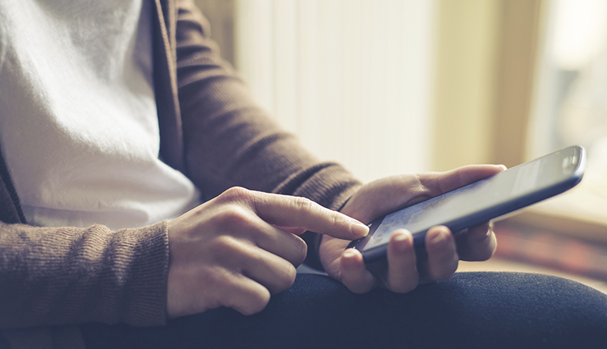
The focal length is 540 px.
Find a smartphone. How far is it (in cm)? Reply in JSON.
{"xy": [478, 202], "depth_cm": 27.4}
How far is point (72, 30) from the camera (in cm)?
34.7
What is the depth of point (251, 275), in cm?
27.8
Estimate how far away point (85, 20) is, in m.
0.352
